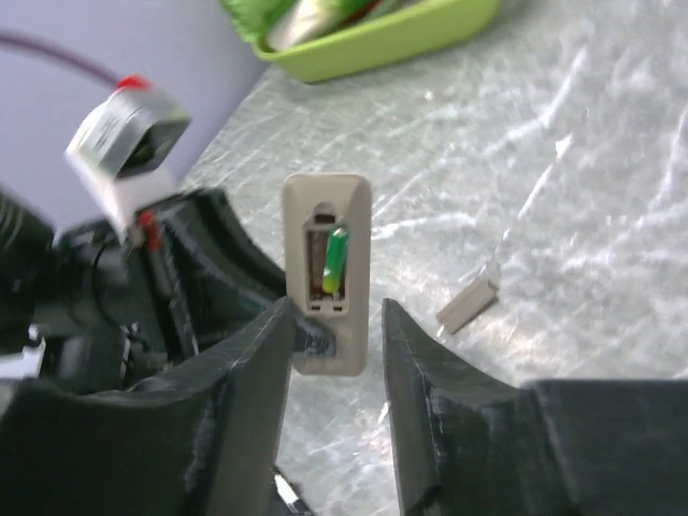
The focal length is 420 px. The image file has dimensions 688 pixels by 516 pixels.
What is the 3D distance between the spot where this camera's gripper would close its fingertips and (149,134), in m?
0.14

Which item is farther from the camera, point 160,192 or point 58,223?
point 58,223

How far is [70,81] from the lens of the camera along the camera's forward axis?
1.856 feet

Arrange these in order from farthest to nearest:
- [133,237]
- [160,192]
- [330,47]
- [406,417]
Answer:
1. [330,47]
2. [160,192]
3. [133,237]
4. [406,417]

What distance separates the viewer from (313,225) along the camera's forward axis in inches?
8.91

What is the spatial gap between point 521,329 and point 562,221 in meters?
0.11

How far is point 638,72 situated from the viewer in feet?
1.33

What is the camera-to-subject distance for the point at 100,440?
0.145 ft

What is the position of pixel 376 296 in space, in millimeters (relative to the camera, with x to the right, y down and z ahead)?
(26, 42, 438)

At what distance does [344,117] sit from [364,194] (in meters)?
0.38

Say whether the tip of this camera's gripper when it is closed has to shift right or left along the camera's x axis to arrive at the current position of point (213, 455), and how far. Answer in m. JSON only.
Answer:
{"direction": "left", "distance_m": 0.017}

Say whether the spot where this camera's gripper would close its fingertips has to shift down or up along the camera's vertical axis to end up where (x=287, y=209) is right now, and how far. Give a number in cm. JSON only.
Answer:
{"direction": "up", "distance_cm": 4.3}

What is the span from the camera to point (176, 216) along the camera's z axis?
21.8 cm

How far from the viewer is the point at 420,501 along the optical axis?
0.245ft

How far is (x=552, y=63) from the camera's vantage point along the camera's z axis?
45.4 cm

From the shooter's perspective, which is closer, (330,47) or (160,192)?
(160,192)

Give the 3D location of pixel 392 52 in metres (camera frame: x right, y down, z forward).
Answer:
(0.052, -0.261, 0.539)

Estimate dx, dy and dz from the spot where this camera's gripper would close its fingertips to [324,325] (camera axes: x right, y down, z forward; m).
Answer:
(-0.011, 0.023, 0.101)

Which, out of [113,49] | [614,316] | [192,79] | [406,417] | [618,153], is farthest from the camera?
[192,79]

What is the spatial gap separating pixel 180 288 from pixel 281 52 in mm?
443

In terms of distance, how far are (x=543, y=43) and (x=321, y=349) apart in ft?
1.43

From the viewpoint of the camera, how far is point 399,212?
1.530 ft

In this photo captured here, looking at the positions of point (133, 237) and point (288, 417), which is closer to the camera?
point (133, 237)

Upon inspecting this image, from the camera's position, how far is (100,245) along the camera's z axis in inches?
9.74

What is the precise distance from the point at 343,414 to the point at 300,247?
0.762 ft

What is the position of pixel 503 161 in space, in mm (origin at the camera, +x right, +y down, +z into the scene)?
(156, -96, 432)

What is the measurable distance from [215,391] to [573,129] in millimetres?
441
